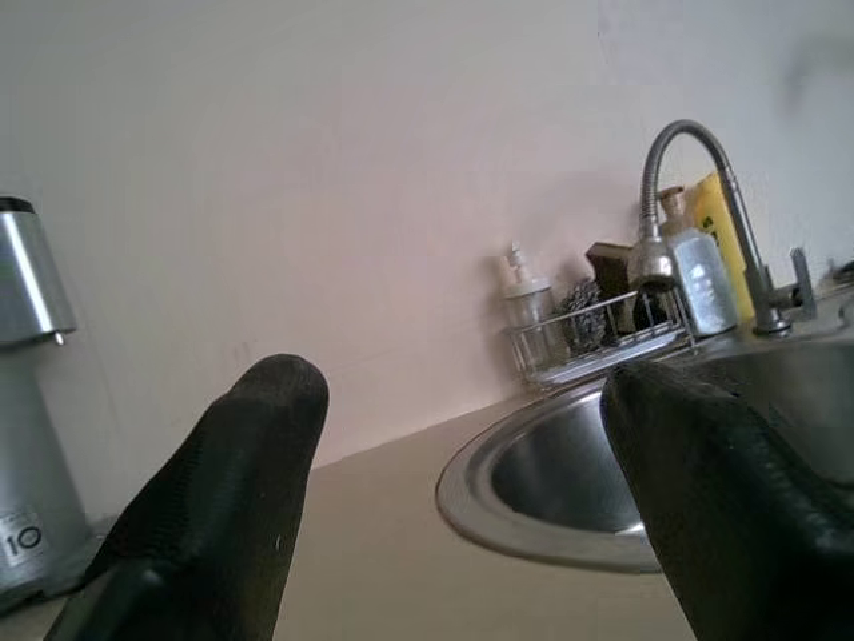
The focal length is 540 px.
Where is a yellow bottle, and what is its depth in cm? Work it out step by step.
Pixel: (710, 210)
Edges: (700, 181), (743, 321)
Size in the image = sqrt((743 - 700)**2 + (321 - 181)**2) = 146 px
True size ~ 18.5 cm
Depth = focal length * true size / size in the image = 540 * 18.5 / 146 = 68.4 cm
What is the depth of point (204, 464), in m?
0.065
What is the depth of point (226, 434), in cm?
7.0
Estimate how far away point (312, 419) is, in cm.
9.6
